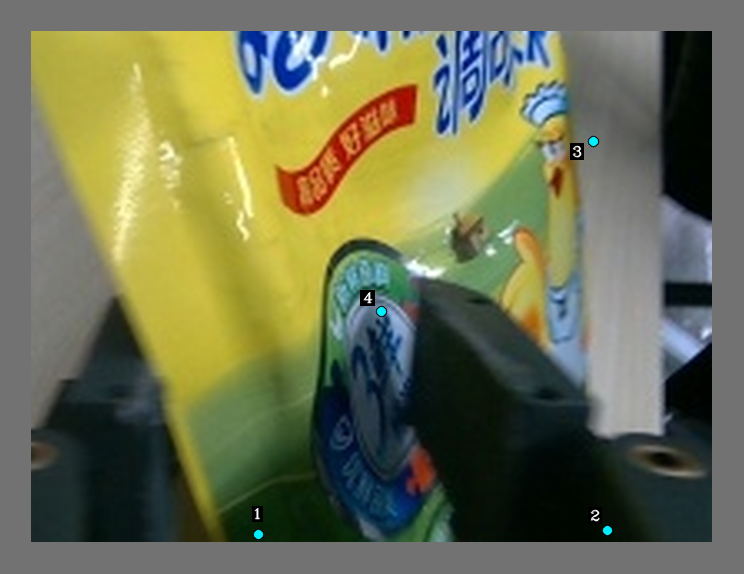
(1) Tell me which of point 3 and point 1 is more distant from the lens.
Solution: Point 3.
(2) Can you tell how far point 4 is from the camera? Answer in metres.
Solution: About 0.102 metres.
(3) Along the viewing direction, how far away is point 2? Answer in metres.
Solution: About 0.072 metres.
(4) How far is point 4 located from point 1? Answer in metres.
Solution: About 0.034 metres.
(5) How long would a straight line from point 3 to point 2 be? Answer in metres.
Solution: About 0.296 metres.
